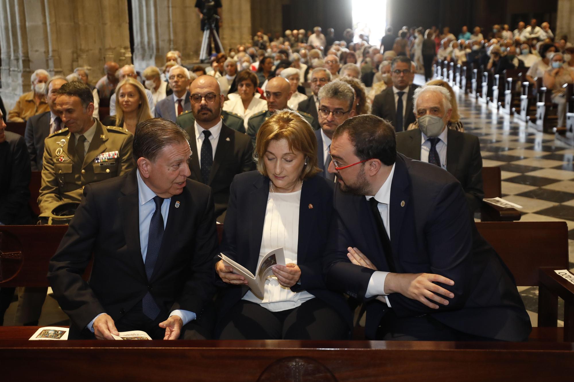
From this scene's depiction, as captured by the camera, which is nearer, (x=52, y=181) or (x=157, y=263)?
(x=157, y=263)

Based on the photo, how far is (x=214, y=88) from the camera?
4.76 metres

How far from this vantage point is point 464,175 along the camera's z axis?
400 cm

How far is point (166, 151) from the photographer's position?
8.71ft

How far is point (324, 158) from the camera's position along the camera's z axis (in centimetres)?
445

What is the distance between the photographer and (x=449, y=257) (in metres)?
2.44

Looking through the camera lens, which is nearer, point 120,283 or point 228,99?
point 120,283

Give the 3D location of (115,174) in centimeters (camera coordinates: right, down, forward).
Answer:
(-124, -12, 409)

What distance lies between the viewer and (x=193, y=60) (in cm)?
1872

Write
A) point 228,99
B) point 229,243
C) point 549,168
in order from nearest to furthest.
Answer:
point 229,243 < point 228,99 < point 549,168

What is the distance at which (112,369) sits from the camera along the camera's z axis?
2.01 meters

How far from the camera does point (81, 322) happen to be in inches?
100

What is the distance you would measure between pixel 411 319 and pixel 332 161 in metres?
0.84

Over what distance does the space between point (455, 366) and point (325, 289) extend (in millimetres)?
1015

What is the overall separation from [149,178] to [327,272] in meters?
0.97

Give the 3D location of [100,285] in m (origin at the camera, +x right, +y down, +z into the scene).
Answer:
(-0.90, 0.46, 2.74)

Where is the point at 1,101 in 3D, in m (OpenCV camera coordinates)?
(-4.09, -1.29, 8.10)

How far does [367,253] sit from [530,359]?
951mm

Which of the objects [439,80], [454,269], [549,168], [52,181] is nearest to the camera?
[454,269]

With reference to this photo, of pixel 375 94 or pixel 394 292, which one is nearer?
pixel 394 292

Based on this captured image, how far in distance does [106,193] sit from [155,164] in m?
0.29

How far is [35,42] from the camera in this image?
34.9ft

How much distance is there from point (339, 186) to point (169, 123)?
0.88 meters
